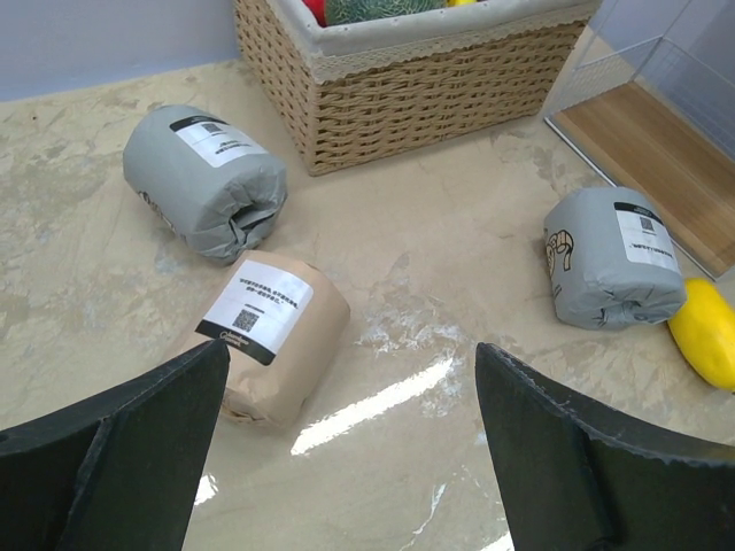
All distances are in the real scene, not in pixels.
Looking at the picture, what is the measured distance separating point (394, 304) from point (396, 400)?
0.314 feet

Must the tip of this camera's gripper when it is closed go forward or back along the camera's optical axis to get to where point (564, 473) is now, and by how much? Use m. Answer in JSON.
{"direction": "back", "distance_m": 0.067}

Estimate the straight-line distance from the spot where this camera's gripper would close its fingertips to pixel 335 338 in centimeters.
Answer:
21.8

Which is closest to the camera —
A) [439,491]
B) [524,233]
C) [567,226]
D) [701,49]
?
[439,491]

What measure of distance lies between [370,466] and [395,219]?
0.260 m

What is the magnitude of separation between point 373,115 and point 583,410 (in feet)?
1.432

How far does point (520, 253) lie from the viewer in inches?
19.89

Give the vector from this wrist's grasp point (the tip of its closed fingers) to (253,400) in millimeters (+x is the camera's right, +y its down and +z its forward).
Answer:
(-71, 54, 142)

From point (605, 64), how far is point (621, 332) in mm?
376

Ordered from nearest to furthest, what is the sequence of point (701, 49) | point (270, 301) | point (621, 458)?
point (621, 458), point (270, 301), point (701, 49)

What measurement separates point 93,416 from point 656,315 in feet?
1.558

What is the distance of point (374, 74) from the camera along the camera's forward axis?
428mm

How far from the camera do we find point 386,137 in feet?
1.689

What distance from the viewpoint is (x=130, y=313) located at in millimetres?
409

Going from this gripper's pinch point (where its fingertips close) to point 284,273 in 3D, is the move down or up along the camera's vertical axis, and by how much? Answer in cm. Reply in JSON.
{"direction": "up", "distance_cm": 2.8}

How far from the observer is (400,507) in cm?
36.2

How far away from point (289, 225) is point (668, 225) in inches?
17.87

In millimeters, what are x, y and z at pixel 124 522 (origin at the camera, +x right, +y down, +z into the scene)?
(-49, 47, 86)

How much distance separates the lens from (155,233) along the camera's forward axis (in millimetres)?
452

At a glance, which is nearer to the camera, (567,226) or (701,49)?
(567,226)

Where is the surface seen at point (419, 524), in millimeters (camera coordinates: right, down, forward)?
(36, 198, 358)

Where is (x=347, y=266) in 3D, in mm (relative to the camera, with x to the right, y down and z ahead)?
(-28, -13, 465)

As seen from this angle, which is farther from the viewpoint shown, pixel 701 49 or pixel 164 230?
pixel 701 49

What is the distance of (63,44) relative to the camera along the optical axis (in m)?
0.504

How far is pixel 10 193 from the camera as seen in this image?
0.452 meters

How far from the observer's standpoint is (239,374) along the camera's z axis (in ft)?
0.954

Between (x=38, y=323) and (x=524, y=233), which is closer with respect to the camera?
(x=38, y=323)
